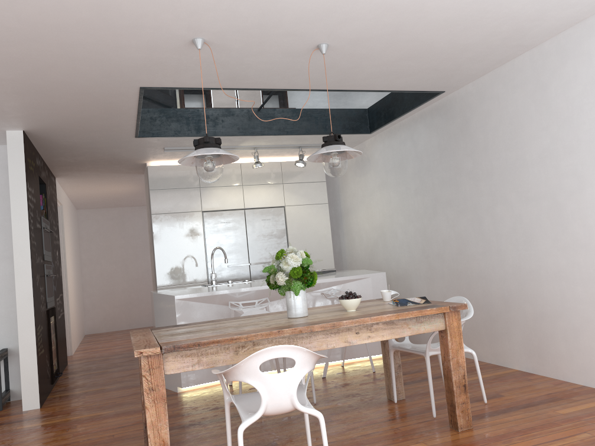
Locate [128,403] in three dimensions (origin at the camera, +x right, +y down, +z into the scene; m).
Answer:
(-1.45, 1.55, 4.49)

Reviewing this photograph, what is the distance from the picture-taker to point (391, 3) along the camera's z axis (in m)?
3.02

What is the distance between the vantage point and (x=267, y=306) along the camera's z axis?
4.71 m

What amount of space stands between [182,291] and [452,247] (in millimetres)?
2638

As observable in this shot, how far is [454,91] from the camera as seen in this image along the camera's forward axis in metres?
4.90

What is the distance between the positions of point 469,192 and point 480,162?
30 cm

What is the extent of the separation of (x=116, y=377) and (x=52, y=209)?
7.50ft

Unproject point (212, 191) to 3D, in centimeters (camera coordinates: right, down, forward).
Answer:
(-111, -41, 684)

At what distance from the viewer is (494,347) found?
4.62 m

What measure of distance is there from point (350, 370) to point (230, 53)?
10.1 feet

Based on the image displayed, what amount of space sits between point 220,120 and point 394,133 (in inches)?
77.8

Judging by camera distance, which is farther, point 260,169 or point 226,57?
point 260,169

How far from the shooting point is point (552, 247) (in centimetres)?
392

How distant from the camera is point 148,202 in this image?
6878mm

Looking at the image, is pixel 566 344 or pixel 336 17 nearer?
pixel 336 17

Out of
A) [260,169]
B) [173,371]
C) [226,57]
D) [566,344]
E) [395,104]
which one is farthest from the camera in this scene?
[260,169]

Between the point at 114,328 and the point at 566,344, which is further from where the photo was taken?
the point at 114,328

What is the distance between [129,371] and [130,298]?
16.4ft

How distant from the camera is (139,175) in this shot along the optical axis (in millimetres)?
7559

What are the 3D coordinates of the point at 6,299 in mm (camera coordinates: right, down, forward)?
(-2840, 749, 5107)

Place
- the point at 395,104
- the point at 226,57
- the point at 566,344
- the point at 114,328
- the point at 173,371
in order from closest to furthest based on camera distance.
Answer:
the point at 173,371
the point at 226,57
the point at 566,344
the point at 395,104
the point at 114,328

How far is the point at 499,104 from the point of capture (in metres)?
4.35

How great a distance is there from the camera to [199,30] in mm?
3129
